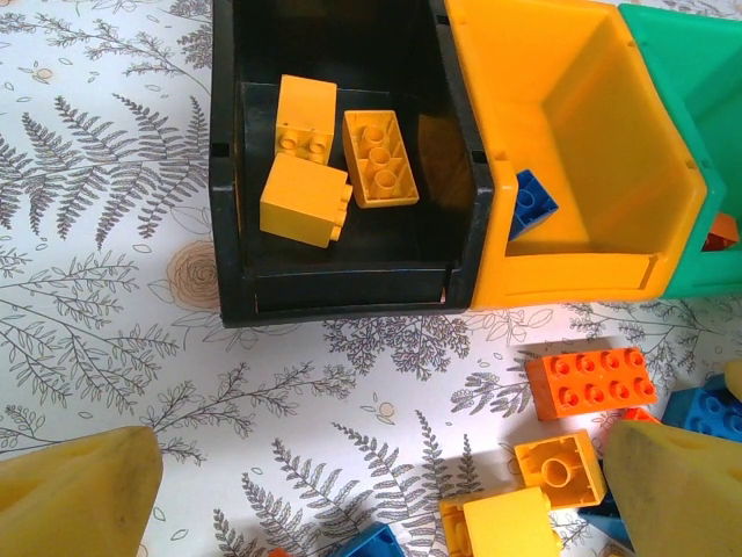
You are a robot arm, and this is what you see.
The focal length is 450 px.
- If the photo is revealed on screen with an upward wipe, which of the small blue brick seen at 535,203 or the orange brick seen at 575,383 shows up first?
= the orange brick
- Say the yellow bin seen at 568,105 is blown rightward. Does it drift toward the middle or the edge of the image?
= the edge
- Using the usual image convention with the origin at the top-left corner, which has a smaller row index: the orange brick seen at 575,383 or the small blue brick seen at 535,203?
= the small blue brick
